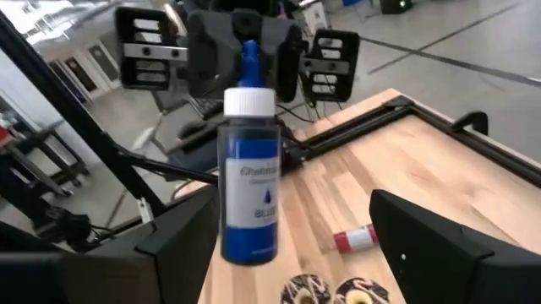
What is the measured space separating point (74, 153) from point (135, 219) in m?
3.943

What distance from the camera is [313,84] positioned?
23.6 centimetres

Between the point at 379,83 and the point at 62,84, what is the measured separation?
3022 millimetres

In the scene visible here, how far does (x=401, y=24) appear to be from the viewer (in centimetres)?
427.6

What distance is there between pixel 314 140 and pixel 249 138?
2.177ft

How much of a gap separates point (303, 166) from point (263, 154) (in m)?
0.606

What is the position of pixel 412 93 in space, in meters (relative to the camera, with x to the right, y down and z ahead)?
(1.340, -0.574, 2.608)

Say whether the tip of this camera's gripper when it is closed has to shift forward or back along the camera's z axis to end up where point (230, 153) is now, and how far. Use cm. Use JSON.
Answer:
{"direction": "forward", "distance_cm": 1.9}

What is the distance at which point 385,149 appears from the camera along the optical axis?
0.654 meters

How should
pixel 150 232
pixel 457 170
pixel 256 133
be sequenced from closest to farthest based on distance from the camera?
pixel 150 232, pixel 256 133, pixel 457 170

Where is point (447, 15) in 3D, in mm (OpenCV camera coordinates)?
(2466, -1932, 3813)

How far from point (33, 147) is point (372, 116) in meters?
4.180

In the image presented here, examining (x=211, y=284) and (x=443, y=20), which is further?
(x=443, y=20)

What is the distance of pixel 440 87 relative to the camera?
8.243 ft

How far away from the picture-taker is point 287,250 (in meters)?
0.532

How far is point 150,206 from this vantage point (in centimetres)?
71.7

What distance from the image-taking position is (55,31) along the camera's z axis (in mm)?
3964

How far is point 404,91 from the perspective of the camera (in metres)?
2.689

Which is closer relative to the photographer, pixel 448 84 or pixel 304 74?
pixel 304 74

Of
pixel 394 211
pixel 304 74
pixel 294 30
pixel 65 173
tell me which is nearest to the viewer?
pixel 394 211

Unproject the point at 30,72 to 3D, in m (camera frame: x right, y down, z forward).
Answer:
(-0.471, -0.159, 0.532)

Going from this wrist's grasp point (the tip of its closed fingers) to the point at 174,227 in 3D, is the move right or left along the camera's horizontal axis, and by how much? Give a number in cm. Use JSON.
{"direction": "left", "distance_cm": 3.6}

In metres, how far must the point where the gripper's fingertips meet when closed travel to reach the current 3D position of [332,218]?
0.469

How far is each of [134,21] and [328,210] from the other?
0.481 m

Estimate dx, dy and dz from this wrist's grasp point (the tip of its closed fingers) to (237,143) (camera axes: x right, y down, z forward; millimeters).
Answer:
(-26, -23, 18)

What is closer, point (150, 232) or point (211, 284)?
point (150, 232)

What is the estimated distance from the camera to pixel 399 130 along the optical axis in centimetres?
69.0
